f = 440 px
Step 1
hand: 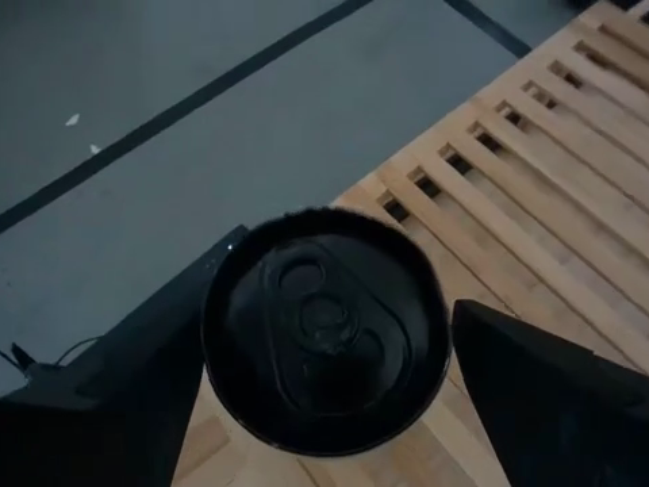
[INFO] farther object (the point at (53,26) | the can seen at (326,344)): the point at (53,26)
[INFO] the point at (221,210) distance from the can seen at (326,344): 1.4 meters
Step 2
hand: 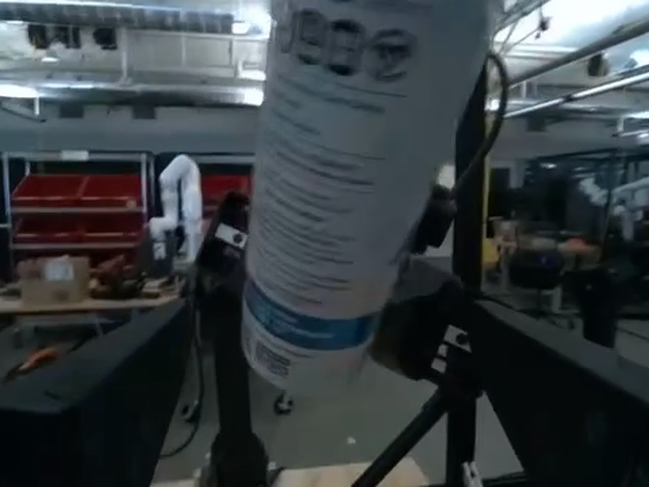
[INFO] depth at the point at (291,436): 2.6 meters
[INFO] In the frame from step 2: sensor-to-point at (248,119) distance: 5.0 meters
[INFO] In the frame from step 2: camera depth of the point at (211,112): 5.0 meters
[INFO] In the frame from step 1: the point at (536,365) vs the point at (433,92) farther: the point at (433,92)
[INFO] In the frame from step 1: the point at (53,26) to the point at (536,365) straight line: 2.2 meters
